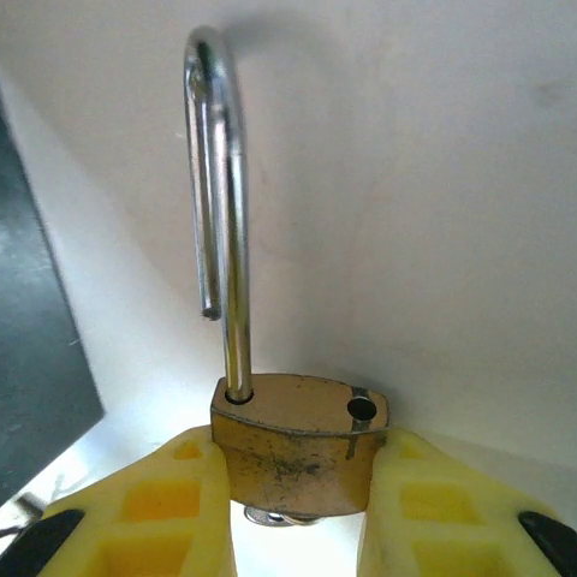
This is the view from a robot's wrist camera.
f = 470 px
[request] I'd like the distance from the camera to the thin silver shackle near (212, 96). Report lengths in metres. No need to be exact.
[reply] 0.06 m
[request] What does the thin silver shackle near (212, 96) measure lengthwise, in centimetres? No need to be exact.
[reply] 6 cm
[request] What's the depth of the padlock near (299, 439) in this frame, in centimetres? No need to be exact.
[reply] 8 cm
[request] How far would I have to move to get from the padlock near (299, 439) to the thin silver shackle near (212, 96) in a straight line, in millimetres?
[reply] 53 mm
